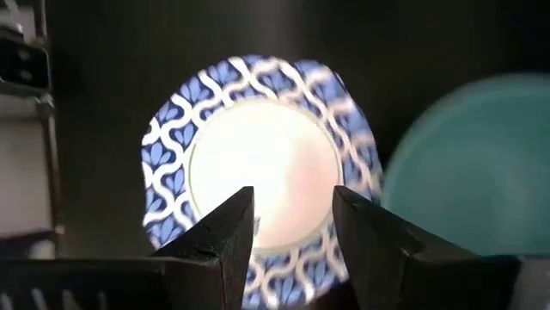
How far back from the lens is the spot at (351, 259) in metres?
0.090m
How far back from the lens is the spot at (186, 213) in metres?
0.239m
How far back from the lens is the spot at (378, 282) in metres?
0.074m
